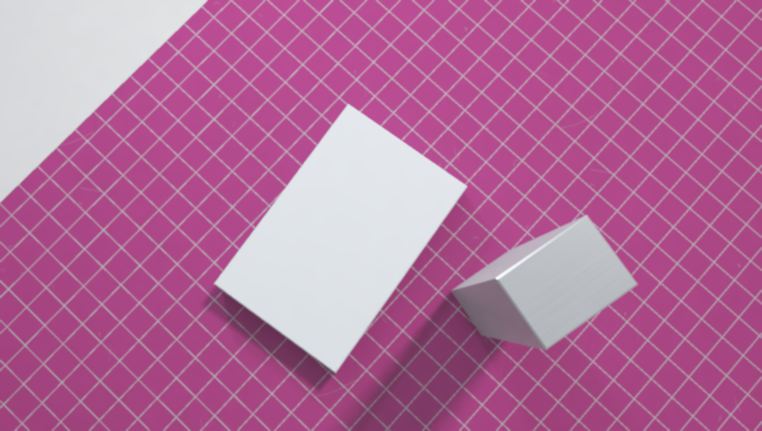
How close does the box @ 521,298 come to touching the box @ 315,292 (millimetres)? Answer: 33
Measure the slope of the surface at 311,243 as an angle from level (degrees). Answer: 0
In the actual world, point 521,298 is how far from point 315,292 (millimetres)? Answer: 193
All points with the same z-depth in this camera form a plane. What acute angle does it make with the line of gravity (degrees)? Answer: 82
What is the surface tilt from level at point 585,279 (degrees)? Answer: 0
